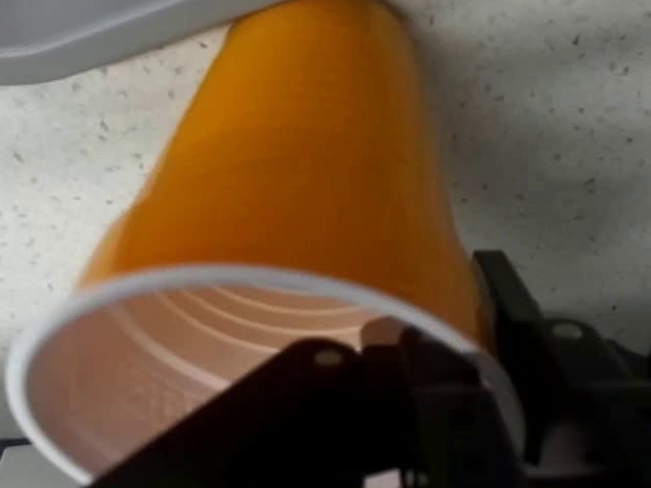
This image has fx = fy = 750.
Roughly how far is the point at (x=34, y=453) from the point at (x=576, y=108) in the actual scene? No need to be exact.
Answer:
I get 30 cm.
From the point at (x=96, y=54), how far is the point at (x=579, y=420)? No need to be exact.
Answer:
15 cm or so.
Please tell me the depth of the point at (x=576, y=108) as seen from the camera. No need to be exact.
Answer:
Approximately 23 cm.
